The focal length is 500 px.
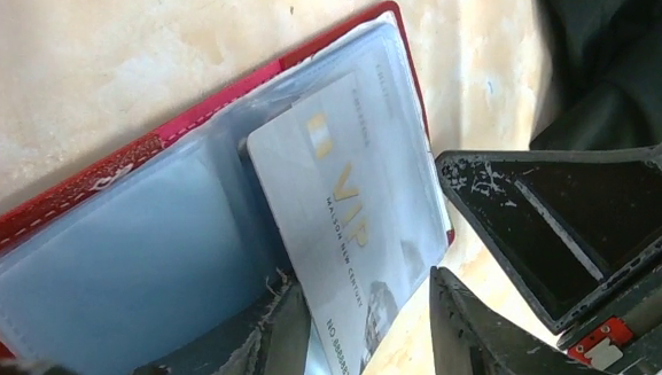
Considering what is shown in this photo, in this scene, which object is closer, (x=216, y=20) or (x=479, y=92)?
(x=216, y=20)

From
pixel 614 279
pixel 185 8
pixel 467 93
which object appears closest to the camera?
pixel 185 8

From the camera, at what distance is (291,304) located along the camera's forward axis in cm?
11.5

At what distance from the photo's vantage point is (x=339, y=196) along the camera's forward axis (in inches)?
5.77

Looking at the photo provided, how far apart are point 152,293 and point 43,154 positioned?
0.037 meters

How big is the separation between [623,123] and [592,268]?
0.531ft

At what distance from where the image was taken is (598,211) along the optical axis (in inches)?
6.29

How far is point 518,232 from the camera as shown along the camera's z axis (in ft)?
0.577

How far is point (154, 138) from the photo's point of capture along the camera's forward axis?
11.9cm

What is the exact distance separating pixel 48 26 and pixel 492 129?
200mm

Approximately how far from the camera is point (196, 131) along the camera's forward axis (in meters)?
0.124

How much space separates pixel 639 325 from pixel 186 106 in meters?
0.140

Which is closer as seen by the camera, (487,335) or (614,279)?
(487,335)

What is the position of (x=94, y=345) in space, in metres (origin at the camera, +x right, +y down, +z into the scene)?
(-0.050, 0.033, 0.106)

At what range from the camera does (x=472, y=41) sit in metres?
0.225

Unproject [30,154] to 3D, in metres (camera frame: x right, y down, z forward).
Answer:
(-0.059, -0.006, 0.102)

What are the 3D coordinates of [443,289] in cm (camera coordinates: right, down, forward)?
(2.8, 2.5, 12.0)

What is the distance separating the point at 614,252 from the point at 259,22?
0.132 m

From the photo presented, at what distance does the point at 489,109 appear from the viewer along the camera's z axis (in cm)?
24.3

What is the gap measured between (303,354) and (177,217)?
49 mm

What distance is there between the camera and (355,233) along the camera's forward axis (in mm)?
153

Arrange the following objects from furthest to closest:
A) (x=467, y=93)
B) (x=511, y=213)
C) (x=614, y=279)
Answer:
(x=467, y=93)
(x=511, y=213)
(x=614, y=279)

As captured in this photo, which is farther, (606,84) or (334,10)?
(606,84)
